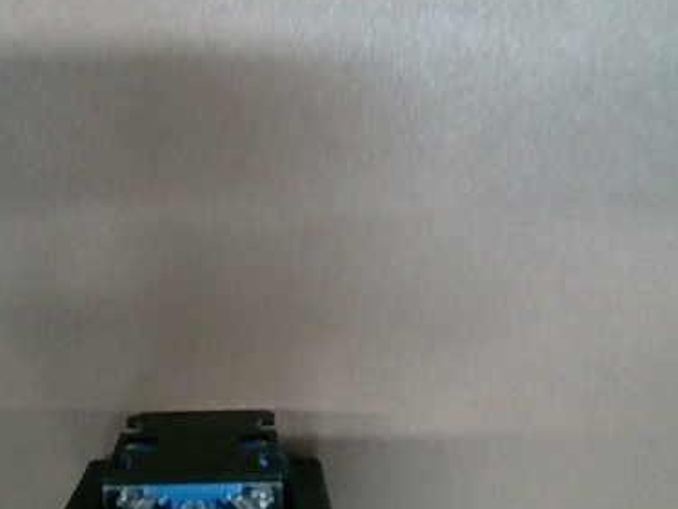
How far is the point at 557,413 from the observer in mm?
161

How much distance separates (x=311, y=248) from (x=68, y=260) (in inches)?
2.01

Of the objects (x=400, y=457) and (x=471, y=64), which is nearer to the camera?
(x=471, y=64)

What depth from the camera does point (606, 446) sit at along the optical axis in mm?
164

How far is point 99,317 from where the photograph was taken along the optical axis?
14.5 centimetres

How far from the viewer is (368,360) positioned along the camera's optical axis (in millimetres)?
153

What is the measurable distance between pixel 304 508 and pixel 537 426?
0.057m

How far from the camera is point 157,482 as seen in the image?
0.124 meters

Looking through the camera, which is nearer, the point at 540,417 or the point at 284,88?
the point at 284,88

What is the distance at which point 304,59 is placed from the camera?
13.6 centimetres

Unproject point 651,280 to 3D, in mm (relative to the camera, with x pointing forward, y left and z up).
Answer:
(154, -64, -5)

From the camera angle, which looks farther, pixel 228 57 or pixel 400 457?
pixel 400 457

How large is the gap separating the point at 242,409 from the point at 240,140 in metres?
0.059

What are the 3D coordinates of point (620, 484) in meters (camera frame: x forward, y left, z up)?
(0.167, -0.062, -0.051)

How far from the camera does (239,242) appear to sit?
0.144 metres

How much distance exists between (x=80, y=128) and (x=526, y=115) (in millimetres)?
88

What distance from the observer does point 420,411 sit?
158 mm

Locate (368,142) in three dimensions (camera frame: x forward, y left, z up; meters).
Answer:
(0.142, -0.005, 0.022)

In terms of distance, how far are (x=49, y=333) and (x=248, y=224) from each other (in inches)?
1.94

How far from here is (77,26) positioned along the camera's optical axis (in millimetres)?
130

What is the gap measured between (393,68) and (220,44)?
34 mm
